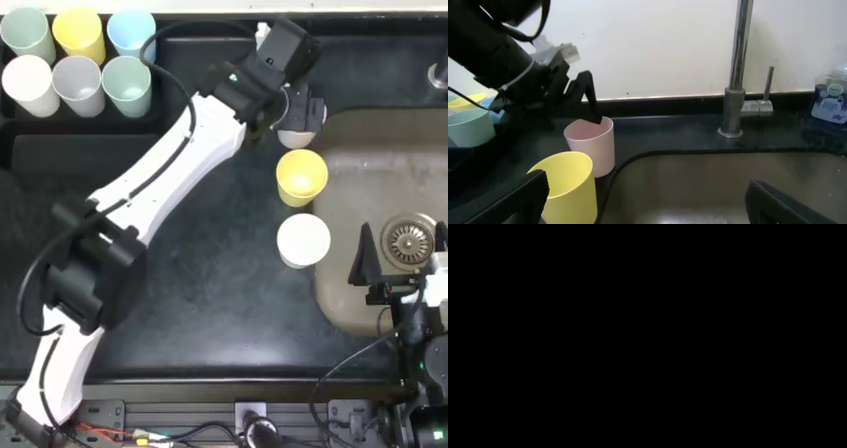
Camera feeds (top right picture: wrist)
[INFO] sideways alignment to the faucet at (737, 69): right by 16.2 centimeters
[INFO] the faucet at (737, 69) depth along approach from the gripper tips: 30.0 centimeters
